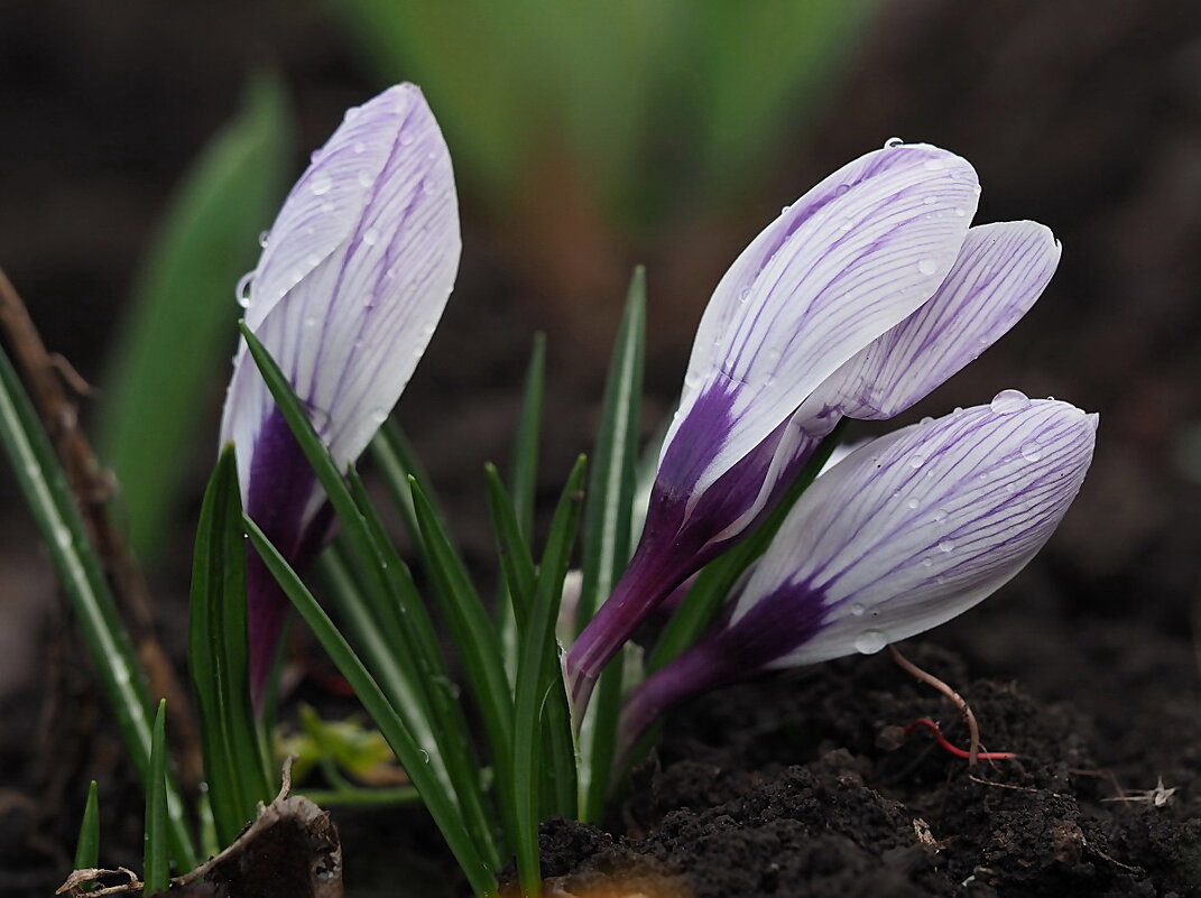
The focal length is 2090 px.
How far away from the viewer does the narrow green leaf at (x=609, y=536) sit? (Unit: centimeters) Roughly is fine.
20 centimeters
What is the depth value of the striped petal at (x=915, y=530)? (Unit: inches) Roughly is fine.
7 inches
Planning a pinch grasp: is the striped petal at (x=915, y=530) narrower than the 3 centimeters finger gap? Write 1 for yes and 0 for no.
1
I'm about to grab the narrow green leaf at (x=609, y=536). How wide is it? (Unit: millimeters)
4 millimeters
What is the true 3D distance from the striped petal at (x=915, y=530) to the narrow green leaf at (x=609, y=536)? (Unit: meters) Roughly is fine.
0.04 meters
